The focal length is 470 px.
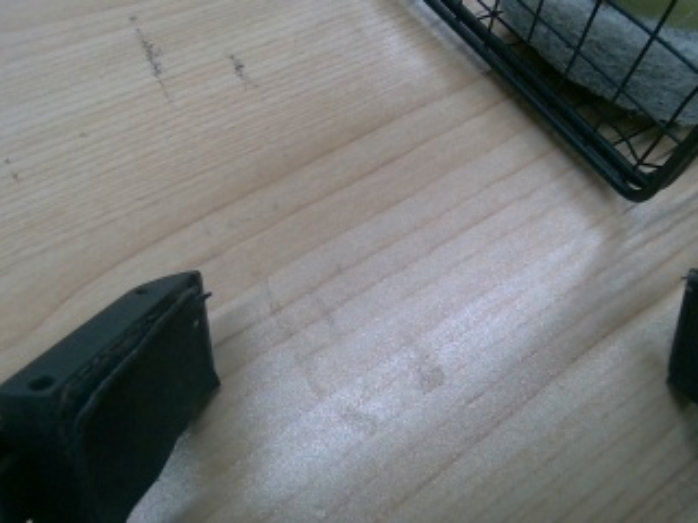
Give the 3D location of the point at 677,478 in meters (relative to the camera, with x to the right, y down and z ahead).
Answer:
(0.063, 0.042, 0.085)

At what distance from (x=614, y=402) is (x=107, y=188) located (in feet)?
0.417

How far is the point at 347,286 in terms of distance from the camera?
0.107 m

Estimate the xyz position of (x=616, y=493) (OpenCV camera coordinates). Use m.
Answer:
(0.051, 0.044, 0.085)

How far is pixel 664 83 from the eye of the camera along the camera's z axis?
0.102m

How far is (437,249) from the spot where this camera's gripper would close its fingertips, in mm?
9

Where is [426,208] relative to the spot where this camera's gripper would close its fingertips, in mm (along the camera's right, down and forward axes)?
(-1, -20, 4)

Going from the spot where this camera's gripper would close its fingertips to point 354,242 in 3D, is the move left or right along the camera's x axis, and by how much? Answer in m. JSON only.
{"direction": "left", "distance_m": 0.019}

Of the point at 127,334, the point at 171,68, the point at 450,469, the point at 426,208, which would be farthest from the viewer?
the point at 171,68

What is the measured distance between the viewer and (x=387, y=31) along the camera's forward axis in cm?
14.4

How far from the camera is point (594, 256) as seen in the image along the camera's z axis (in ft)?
0.348

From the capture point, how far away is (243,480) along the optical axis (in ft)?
0.299

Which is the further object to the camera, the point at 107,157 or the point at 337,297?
the point at 107,157

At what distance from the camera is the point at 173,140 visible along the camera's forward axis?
128 mm

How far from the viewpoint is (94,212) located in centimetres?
12.0

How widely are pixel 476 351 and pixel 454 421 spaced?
0.050 feet

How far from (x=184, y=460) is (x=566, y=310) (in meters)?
0.085

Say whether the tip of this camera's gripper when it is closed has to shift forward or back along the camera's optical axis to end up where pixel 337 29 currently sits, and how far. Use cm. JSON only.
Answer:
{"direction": "forward", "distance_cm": 3.4}

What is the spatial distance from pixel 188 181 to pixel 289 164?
0.083ft

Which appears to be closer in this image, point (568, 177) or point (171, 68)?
point (568, 177)

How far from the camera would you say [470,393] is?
0.311 ft

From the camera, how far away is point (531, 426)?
9.1 cm

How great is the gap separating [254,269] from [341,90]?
59mm

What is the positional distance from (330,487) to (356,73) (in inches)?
4.25

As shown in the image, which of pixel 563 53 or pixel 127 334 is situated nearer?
pixel 127 334

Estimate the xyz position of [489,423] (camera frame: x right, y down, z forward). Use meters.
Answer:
(0.028, 0.032, 0.092)

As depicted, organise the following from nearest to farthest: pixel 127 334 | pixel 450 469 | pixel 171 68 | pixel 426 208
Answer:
1. pixel 127 334
2. pixel 450 469
3. pixel 426 208
4. pixel 171 68
